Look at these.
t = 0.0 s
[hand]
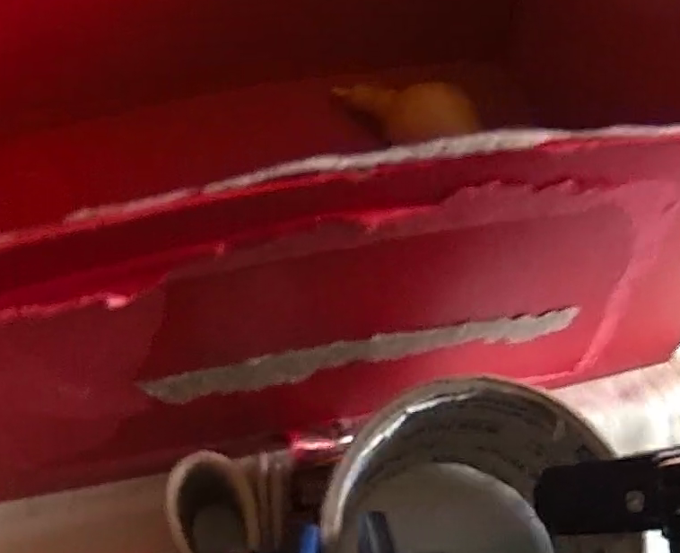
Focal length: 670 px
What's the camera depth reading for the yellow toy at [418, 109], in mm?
280 millimetres
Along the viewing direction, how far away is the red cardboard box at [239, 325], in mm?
151 millimetres
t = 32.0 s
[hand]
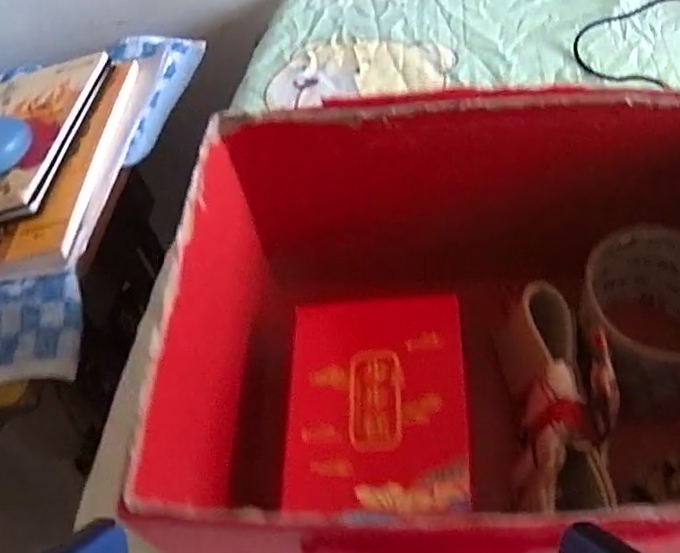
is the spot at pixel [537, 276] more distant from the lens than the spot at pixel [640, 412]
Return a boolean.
True
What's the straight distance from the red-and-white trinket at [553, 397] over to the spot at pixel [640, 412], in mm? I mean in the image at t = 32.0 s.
52 millimetres
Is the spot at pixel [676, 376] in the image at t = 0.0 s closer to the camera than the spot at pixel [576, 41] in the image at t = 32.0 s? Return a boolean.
True
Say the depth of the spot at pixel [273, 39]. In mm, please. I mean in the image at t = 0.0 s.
293 millimetres
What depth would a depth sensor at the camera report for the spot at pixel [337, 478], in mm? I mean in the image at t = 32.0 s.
213 millimetres
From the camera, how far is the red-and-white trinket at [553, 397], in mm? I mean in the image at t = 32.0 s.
227 millimetres
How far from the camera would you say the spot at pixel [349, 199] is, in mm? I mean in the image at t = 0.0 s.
127 millimetres
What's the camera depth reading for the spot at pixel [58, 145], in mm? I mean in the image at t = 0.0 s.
297 millimetres
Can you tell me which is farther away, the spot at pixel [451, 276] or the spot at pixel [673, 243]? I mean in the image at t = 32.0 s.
The spot at pixel [451, 276]
